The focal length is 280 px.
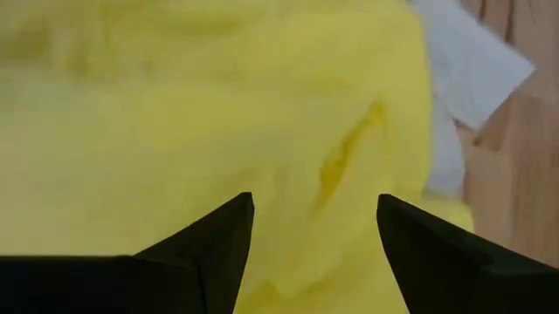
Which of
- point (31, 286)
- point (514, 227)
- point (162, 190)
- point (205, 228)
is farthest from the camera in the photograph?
point (514, 227)

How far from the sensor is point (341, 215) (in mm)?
189

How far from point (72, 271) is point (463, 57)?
0.352 metres

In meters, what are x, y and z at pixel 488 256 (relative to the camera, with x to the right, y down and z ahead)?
(0.045, 0.021, 0.060)

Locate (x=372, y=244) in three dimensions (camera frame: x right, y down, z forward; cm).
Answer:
(6.2, 5.8, 19.2)

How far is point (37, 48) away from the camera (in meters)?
0.212

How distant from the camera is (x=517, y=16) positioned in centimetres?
31.6

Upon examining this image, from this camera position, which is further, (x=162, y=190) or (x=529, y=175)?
(x=529, y=175)

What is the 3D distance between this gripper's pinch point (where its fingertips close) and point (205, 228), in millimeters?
46

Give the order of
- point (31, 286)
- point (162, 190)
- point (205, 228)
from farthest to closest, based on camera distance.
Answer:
point (162, 190) → point (205, 228) → point (31, 286)

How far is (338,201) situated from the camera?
19.1 centimetres

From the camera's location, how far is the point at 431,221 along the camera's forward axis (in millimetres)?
80

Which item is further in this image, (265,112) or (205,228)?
(265,112)

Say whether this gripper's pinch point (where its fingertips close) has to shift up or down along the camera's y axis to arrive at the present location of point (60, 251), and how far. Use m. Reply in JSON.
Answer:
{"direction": "down", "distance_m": 0.034}

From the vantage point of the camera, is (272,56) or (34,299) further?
(272,56)

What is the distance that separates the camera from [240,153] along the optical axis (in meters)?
0.190

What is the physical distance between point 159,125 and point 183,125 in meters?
0.017

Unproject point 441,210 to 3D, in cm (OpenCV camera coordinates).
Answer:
(12.3, 3.9, 21.7)

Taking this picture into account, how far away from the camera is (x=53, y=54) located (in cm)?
21.1

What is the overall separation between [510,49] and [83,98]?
40.6 cm

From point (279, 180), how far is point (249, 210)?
0.090 metres

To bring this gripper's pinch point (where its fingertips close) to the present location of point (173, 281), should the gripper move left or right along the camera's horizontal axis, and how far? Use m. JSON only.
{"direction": "left", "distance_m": 0.032}

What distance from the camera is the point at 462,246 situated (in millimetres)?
65

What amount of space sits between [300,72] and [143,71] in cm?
11.7

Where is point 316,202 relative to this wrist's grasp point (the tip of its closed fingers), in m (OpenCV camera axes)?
(0.013, 0.010, 0.080)

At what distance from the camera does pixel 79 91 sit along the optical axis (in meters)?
0.198

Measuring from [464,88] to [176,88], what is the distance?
267 mm
